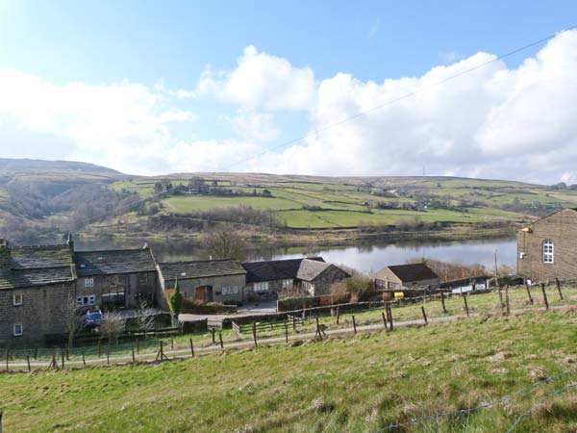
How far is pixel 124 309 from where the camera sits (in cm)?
3769

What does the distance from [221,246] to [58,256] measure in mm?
22604

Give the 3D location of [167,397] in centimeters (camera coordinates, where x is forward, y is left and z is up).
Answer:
(1189, 341, -513)

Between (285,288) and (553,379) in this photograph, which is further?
(285,288)

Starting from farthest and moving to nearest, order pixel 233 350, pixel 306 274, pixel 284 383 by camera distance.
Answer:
pixel 306 274 → pixel 233 350 → pixel 284 383

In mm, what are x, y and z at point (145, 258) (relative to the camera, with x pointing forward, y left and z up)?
(41250, 14007, -4103)

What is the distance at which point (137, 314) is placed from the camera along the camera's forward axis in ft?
112

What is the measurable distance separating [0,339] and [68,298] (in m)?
4.74

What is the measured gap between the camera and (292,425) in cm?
714

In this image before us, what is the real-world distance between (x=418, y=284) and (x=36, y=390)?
111 ft

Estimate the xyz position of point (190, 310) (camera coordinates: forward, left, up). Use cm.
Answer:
(3562, 827, -794)

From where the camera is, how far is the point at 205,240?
61.8 m

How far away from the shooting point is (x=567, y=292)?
24906 mm

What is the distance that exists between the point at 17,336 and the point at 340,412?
96.9ft

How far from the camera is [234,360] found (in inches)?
672

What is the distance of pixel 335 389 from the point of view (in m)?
9.34

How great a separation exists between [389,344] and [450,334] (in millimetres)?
2141

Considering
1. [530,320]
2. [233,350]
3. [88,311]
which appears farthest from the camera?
[88,311]

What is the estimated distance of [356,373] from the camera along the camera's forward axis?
10.7 m

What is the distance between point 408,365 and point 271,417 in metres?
4.42

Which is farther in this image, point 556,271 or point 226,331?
point 556,271

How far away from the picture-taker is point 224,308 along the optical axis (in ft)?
118

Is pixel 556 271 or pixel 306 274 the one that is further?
pixel 306 274
